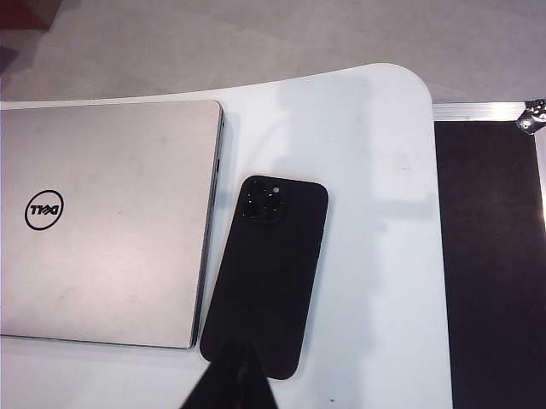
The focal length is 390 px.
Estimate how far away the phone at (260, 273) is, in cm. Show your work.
Physical span ~ 7.6 cm
Opposite edges: (221, 265), (312, 284)
Span in the image = sqrt((312 - 221)**2 + (284 - 265)**2) = 93 px
Depth = focal length * physical span / span in the image = 390 * 7.6 / 93 = 31.9 cm
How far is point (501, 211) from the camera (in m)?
0.488
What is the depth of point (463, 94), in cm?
110.1
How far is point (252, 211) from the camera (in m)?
0.334
